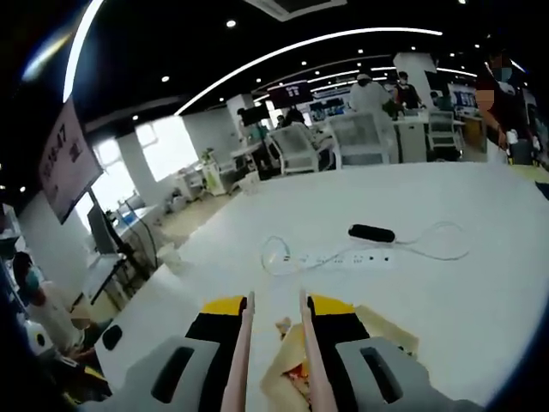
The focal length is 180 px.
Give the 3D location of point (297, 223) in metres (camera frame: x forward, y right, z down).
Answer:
(0.564, 0.062, 0.035)

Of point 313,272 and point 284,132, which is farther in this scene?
point 284,132

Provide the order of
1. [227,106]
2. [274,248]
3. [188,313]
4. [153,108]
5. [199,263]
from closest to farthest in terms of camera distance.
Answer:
[188,313]
[274,248]
[199,263]
[153,108]
[227,106]

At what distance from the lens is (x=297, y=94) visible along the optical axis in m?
2.259

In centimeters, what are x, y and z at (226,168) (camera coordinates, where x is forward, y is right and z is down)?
(354.4, -103.5, -89.6)

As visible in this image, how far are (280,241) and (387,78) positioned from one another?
21.870 ft

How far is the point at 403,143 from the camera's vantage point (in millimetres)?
1948

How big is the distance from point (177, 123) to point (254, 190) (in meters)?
5.234

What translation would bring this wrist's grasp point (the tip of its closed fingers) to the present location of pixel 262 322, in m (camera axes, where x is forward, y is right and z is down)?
(0.172, -0.041, 0.153)

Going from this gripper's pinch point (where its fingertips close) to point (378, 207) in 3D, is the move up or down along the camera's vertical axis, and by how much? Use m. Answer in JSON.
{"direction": "up", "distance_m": 0.071}

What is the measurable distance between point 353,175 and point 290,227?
16.24 inches

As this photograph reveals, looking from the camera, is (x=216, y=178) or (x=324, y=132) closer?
(x=324, y=132)

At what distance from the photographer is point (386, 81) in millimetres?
3958

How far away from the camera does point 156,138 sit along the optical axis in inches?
153.74

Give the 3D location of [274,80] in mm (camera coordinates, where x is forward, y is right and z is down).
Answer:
(4875, -86, -4392)

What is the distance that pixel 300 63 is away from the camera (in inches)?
154.80

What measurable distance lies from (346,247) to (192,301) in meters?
0.409

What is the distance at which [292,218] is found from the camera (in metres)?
0.602

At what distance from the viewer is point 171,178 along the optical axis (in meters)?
4.357

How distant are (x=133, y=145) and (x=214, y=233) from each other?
4.726 meters

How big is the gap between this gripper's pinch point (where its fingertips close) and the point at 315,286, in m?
0.240

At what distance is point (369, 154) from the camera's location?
1386 millimetres

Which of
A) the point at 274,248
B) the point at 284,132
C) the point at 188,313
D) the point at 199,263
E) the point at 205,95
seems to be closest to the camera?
the point at 188,313

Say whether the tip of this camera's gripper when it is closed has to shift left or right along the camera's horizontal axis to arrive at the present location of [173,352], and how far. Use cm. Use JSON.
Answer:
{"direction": "left", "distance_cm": 4.8}

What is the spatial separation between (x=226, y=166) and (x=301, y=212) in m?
3.273

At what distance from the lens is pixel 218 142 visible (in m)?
5.717

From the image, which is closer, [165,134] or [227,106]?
[165,134]
